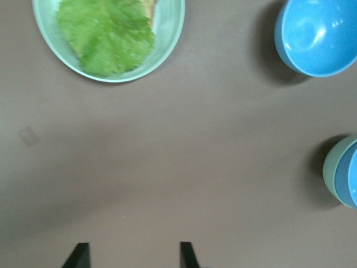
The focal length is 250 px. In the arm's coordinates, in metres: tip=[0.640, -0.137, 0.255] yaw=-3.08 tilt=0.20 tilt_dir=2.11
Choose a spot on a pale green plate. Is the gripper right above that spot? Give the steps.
Pale green plate: pixel (169, 39)
Where the gripper would land: (129, 155)
Error right in the image ≈ 0.064 m
Error up in the image ≈ 0.171 m
Image right, in the arm's axes = (cos(yaw), sin(yaw)) = (cos(-3.08), sin(-3.08)) = (-0.998, -0.062)
Image up, in the arm's axes = (-sin(yaw), cos(yaw)) = (0.062, -0.998)
Move = error right × image right + error up × image up = 0.064 × (-0.998, -0.062) + 0.171 × (0.062, -0.998) = (-0.053, -0.175) m
New position = tip + move = (0.640, -0.137) + (-0.053, -0.175) = (0.587, -0.312) m
Distance to move = √((-0.053)² + (-0.175)²) = 0.183 m
Lined up (within 0.02 m)? 0.183 ≥ 0.02, so no
